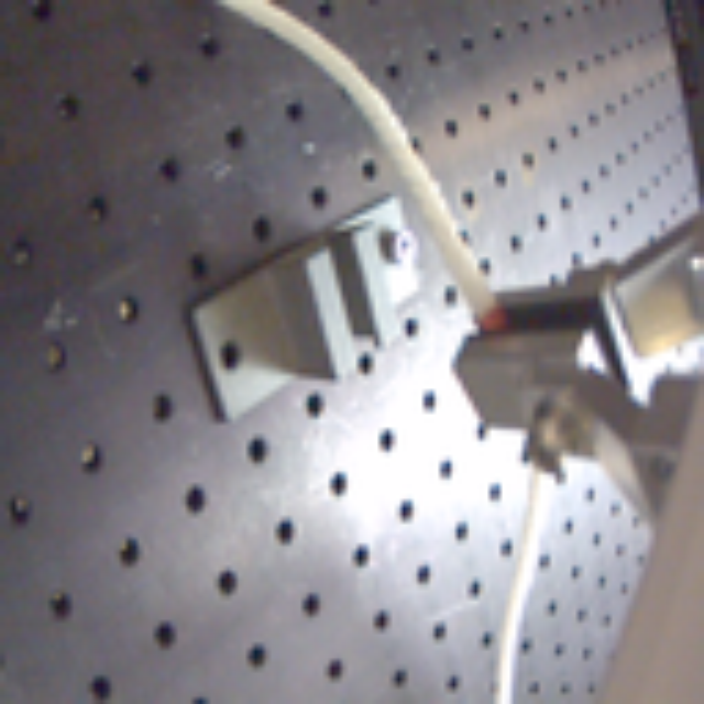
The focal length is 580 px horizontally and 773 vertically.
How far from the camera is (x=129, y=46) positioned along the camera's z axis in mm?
157

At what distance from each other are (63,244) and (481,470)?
0.18m

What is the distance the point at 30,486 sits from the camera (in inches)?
5.64

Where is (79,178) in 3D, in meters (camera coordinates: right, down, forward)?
(-0.080, -0.038, 0.150)

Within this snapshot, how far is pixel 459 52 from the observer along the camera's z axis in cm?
24.2

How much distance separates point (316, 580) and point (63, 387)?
0.333 feet

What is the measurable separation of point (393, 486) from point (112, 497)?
10.7 cm

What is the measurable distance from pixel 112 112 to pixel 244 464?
0.305ft

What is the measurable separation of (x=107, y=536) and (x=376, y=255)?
0.343 feet

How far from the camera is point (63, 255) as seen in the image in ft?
0.49

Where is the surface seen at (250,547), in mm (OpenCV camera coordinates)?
(-35, 48, 186)

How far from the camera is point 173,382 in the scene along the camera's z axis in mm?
169

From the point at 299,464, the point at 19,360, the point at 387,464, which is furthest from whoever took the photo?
the point at 387,464

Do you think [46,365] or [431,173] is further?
[431,173]

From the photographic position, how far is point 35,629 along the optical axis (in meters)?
0.14

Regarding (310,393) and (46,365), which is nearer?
(46,365)

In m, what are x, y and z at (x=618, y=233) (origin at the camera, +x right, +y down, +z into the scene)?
(0.162, -0.057, 0.331)

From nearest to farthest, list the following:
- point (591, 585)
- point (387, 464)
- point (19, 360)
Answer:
point (19, 360)
point (387, 464)
point (591, 585)

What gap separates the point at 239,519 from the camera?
7.22 inches

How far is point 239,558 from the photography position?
0.18 meters

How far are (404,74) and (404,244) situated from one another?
54mm

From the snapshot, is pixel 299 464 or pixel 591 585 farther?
pixel 591 585

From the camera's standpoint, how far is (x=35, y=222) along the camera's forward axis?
0.14m
